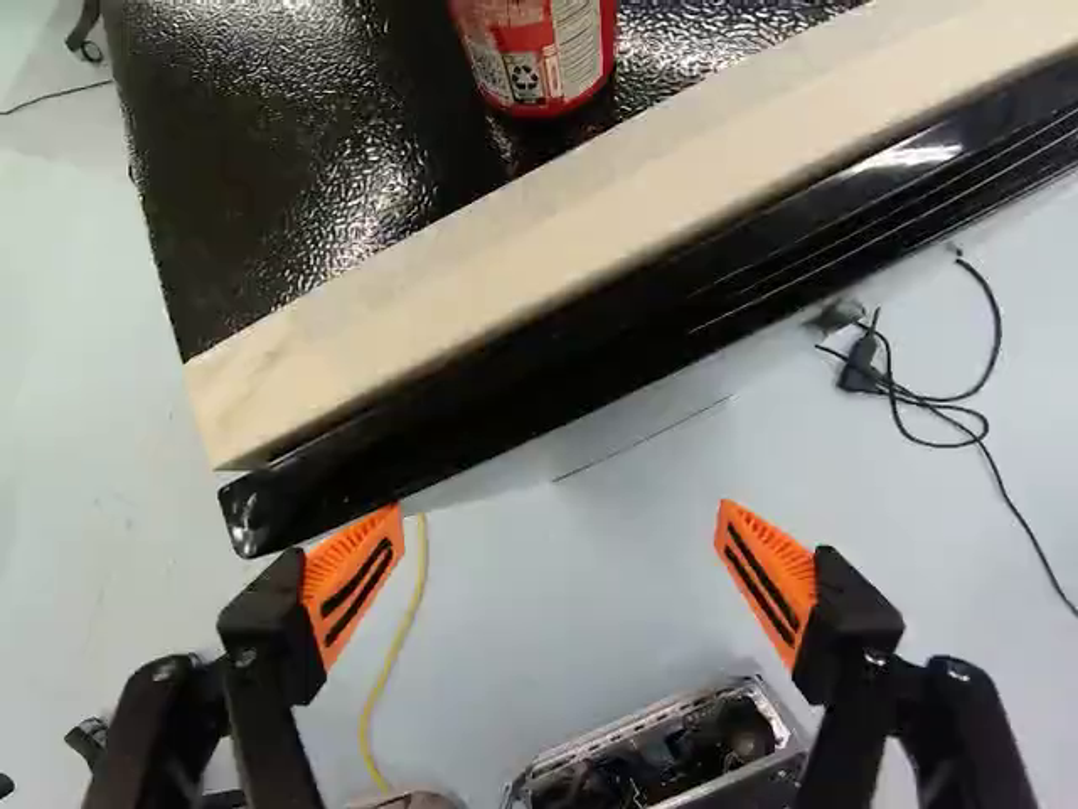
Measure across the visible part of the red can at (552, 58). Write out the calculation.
Real size ~ 5.4 cm
Edge pixels: (469, 58), (613, 58)
Size in pixels = 613 - 469 = 144 px
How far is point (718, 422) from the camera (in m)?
0.92
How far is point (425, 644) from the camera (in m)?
0.91
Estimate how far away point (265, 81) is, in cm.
19.3
